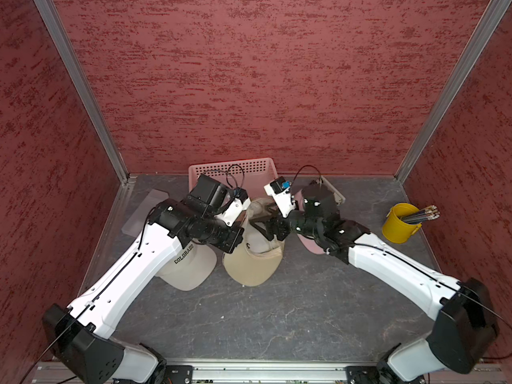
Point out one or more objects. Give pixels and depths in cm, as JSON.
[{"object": "yellow pencil cup", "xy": [397, 230], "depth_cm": 97.4}]
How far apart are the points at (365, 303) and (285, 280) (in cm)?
25.3
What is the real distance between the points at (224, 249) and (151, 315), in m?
0.399
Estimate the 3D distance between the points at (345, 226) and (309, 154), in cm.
63.3
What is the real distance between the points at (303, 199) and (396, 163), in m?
0.794
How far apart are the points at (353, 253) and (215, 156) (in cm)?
76.7
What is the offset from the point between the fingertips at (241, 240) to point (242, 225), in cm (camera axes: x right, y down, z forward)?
0.5, -3.9, -1.4
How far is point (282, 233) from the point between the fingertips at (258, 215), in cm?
10.7
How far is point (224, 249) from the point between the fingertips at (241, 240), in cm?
10.7
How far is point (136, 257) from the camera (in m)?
0.460
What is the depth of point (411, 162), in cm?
119.0
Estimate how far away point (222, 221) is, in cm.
65.3
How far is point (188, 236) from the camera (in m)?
0.522
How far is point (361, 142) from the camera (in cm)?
113.8
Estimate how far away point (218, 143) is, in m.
1.134
